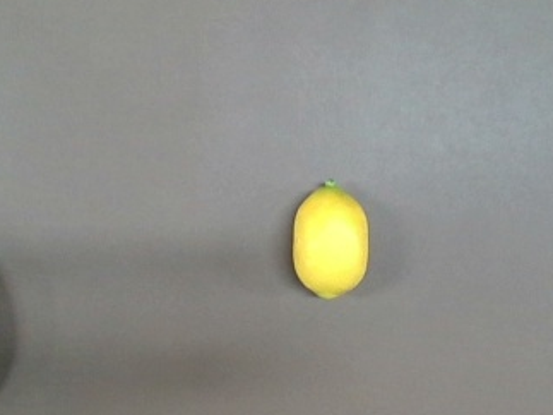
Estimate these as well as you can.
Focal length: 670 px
**What gripper opening do I need for the lemon at (329, 240)?**
60 millimetres

**how long the lemon at (329, 240) is?**
94 millimetres

